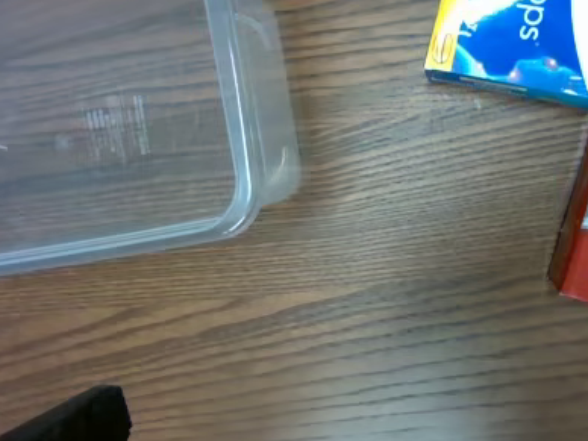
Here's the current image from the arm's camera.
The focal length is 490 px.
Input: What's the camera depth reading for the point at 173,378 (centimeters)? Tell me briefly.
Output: The depth is 31.9 cm.
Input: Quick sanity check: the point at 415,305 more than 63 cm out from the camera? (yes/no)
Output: No
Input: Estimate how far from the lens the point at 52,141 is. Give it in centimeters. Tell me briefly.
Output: Estimated at 32.9 cm.
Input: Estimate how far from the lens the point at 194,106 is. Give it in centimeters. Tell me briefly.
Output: It's roughly 29.6 cm from the lens.
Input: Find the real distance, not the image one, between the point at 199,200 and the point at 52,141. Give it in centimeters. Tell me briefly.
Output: roughly 10.6 cm
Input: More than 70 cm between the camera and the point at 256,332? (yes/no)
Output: No
